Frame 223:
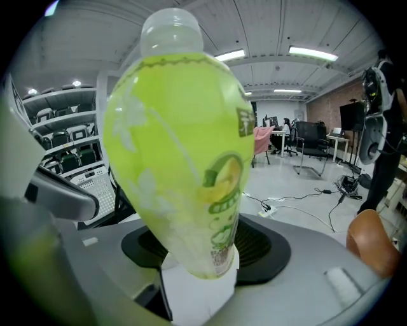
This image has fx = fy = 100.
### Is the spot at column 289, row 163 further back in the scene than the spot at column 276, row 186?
yes

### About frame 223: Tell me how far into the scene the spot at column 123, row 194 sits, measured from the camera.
about 1.3 ft

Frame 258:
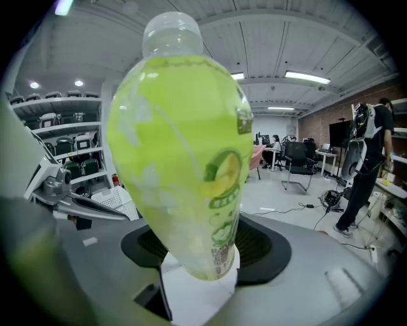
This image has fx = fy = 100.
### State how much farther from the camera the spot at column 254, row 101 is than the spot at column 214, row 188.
about 11.8 ft

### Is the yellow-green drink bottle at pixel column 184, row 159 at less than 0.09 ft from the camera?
no

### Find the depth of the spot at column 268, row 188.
about 5.7 ft

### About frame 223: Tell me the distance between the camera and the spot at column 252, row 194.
about 3.5 ft

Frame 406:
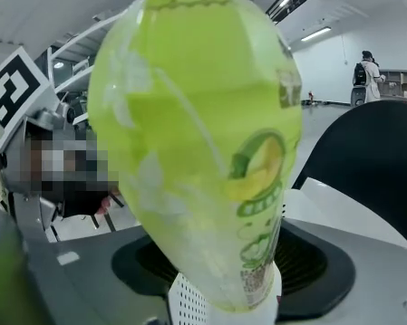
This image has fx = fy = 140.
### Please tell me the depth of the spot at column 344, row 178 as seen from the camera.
about 0.5 ft

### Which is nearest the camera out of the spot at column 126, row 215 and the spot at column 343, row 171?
the spot at column 343, row 171

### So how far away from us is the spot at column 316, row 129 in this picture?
about 6.3 ft

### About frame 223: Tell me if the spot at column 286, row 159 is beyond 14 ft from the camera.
no

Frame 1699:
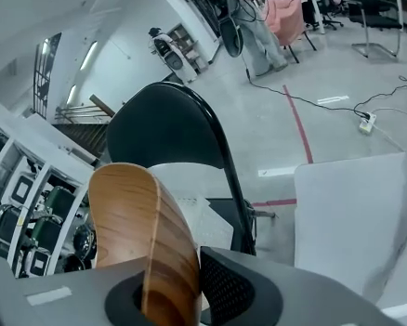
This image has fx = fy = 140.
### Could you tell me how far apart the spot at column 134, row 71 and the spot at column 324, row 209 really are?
about 16.8 ft

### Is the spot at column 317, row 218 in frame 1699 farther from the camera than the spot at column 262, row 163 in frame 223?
no

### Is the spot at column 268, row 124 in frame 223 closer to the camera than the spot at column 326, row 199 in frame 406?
no

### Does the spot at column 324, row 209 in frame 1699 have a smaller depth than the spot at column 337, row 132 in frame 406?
no

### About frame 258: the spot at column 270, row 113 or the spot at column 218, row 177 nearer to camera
the spot at column 218, row 177

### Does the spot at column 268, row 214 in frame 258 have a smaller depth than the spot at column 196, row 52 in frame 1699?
yes

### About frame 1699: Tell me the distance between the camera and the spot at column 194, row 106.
about 0.7 ft

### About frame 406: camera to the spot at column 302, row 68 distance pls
about 11.4 ft

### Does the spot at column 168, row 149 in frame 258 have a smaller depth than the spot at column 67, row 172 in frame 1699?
yes

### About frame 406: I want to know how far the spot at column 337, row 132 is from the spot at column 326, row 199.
about 0.4 ft

